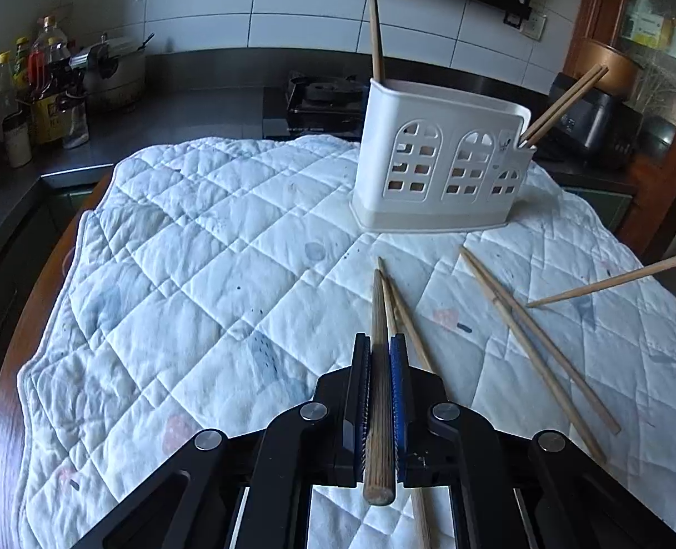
| the spot at pixel (191, 179) depth estimate | 39.5 cm |
| depth diff the spot at pixel (526, 60) - the spot at pixel (367, 468) | 87.0 cm |
| Distance (the spot at pixel (191, 179), the spot at pixel (367, 468)) | 40.8 cm |
| depth reading for the spot at pixel (470, 3) | 78.8 cm |
| depth at the spot at pixel (455, 383) | 21.9 cm |
| range to the spot at pixel (596, 205) | 76.4 cm |
| measured depth of the spot at pixel (272, 325) | 24.4 cm |
| spatial distance the spot at pixel (272, 325) to the spot at pixel (470, 3) | 115.7 cm |
